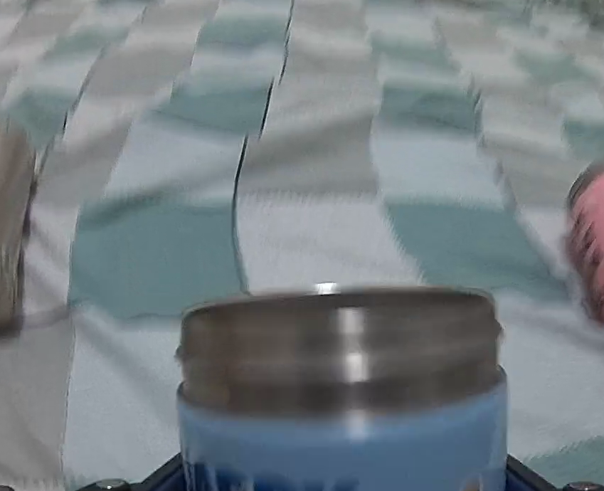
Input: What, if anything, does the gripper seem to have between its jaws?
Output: It seems to have a blue container with a bare metal rim between its jaws.
Input: Tell me how much more distant the point at x=198, y=192 is than the blue cup at x=346, y=457.
Output: 269 mm
Input: How far back from the lens is the point at x=410, y=258?
Output: 316 mm
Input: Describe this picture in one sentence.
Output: A blue container with a shiny metal threaded rim is seen close up in front of a checked cloth, with a pink object partly visible at the right edge and a brownish one at the left.
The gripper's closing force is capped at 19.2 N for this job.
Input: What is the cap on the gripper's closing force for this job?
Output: The closing force is capped at 19.2 N.
Input: Which is farther out, the point at x=508, y=319 or the point at x=299, y=427?
Output: the point at x=508, y=319
Input: Please report the distance between the lens and the point at x=129, y=270.
Output: 291 mm
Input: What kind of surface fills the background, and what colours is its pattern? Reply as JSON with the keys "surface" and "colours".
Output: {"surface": "checked cloth", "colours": ["green", "white", "grey"]}
